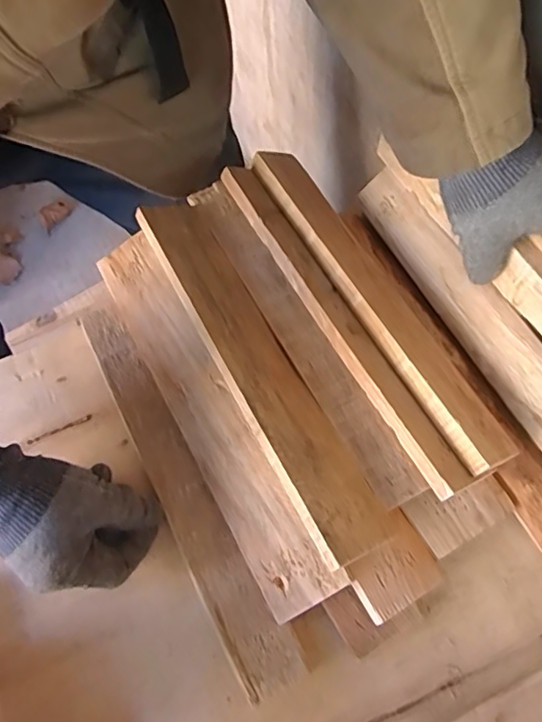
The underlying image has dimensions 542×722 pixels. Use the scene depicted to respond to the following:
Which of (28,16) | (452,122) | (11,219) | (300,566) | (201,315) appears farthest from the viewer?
(11,219)

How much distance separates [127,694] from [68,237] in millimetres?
1183

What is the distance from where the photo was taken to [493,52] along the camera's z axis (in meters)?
0.34

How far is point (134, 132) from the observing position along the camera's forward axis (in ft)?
1.57

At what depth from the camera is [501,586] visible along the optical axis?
417mm

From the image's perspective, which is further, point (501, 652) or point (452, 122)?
point (501, 652)

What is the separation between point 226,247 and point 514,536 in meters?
0.35

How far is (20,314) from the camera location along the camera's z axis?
124.3 centimetres

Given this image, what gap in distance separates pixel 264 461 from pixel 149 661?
0.17m

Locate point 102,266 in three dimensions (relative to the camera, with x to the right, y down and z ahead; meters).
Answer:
(-0.159, -0.089, 0.524)

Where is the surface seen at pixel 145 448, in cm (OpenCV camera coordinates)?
(-10.5, 7.4, 46.5)

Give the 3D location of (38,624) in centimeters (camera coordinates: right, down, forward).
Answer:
(-17.9, 20.3, 42.8)

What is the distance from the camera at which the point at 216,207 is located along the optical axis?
54.4cm

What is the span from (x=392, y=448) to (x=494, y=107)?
24.7cm

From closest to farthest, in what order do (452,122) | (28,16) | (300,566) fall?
(28,16) → (452,122) → (300,566)

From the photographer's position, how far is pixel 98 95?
1.426 ft

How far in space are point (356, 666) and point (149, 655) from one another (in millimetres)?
152

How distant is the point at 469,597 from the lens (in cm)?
41.4

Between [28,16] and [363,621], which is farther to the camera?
[363,621]

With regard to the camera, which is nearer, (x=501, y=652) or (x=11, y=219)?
(x=501, y=652)

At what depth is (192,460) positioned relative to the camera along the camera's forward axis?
0.45m

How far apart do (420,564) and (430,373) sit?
5.60 inches

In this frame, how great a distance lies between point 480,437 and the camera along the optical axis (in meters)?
0.41
